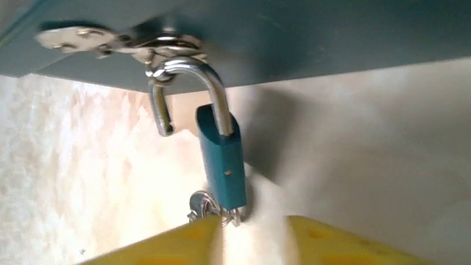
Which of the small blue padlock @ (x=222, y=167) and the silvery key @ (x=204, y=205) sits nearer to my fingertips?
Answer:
the small blue padlock
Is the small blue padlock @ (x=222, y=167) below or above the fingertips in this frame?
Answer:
above
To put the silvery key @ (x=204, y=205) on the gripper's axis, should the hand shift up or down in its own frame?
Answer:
down
